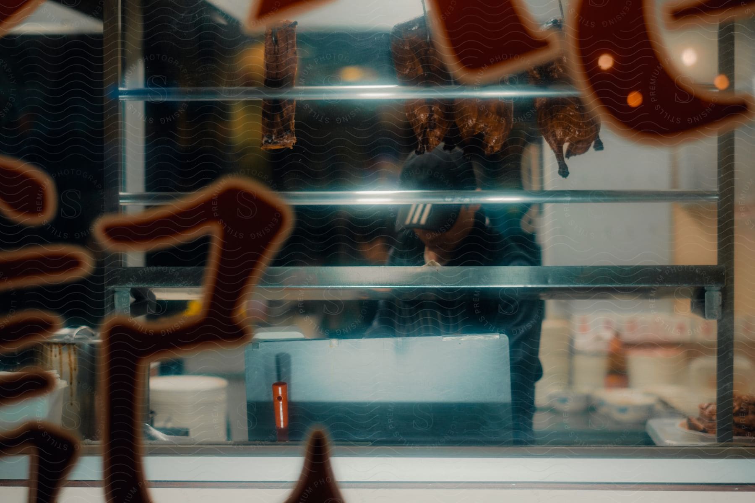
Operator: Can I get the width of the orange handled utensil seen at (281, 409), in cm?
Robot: 3.2
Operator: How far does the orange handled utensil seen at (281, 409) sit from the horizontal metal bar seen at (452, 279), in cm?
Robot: 47.9
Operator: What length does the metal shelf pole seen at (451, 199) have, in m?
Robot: 1.275
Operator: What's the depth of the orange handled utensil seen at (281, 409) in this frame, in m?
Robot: 1.463
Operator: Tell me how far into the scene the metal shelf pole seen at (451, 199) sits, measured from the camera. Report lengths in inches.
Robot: 55.9
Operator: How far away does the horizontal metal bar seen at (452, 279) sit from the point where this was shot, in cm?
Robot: 138.1
